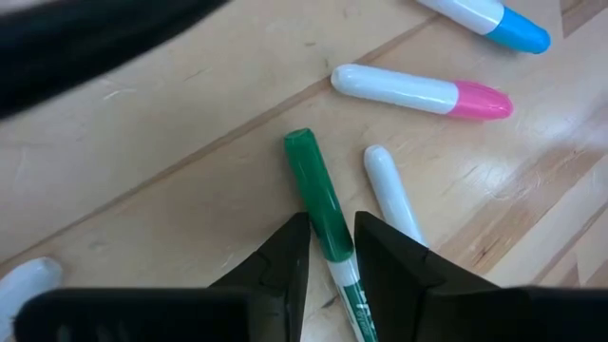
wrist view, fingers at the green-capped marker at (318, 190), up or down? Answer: up
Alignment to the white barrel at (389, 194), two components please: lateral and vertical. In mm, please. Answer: right: 20, then up: 10
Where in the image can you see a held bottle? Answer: No held bottle visible.
